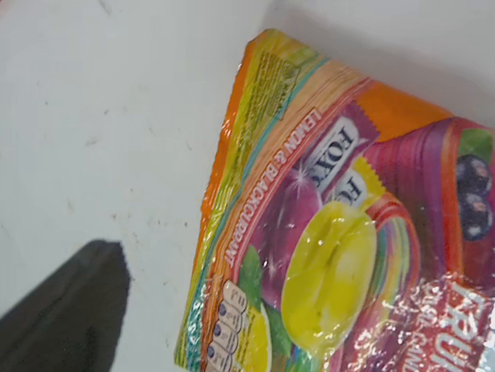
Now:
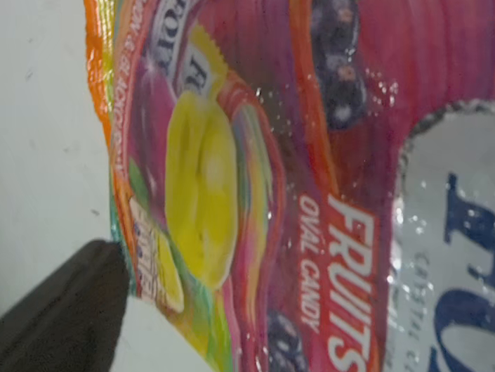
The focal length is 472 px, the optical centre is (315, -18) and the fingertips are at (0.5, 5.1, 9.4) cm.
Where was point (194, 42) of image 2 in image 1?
[355, 168]
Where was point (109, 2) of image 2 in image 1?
[249, 119]
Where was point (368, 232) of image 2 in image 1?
[479, 308]
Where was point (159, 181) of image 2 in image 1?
[281, 266]
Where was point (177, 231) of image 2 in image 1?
[291, 309]
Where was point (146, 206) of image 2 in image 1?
[253, 288]
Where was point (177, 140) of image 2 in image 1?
[314, 236]
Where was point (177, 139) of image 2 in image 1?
[314, 235]
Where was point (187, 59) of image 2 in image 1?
[345, 179]
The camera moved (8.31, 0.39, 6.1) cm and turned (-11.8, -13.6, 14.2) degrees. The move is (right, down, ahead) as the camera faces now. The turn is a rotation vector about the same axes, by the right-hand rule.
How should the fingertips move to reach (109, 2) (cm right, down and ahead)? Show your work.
Match in image 1: (249, 119)
Lens distortion: small
With the camera's turn undone = (249, 119) rotated by (11.8, 13.6, -14.2) degrees = (384, 17)
Shift in x = 384 - 109 = 275 px
Pixels from centre = 384 - 315 = 69 px
Depth = (focal length × move right - pixels from centre × move ahead) / shift = (472 × 8.31 - 69 × 6.1) / 275 = (3922.32 - 420.9) / 275 = 3501.42 / 275 = 12.7 cm
Right of the camera = (x - centre x) × depth / focal length = (109 - 315) × 12.7 / 472 = -5.5 cm
Down from the camera = (y - centre y) × depth / focal length = (2 - (-18)) × 12.7 / 472 = 0.5 cm
From the fingertips = (right, down, depth) - fingertips = (-5.5, 0.5, 12.7) - (0.5, 5.1, 9.4) = (-6.0, -4.6, 3.3) cm
Between the fingers? no
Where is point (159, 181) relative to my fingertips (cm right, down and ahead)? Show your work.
Match in image 1: (281, 266)
Lens distortion: small
With the camera's turn undone = (281, 266) rotated by (11.8, 13.6, -14.2) degrees = (446, 139)
Shift in x = 446 - 159 = 287 px
Pixels from centre = 446 - 315 = 131 px
Depth = (focal length × move right - pixels from centre × move ahead) / shift = (472 × 8.31 - 131 × 6.1) / 287 = (3922.32 - 799.1) / 287 = 3123.22 / 287 = 10.9 cm
Right of the camera ≈ -3.6 cm
Down from the camera ≈ 4.3 cm
From the fingertips = (right, down, depth) - fingertips = (-3.6, 4.3, 10.9) - (0.5, 5.1, 9.4) = (-4.1, -0.8, 1.5) cm
Between the fingers? no
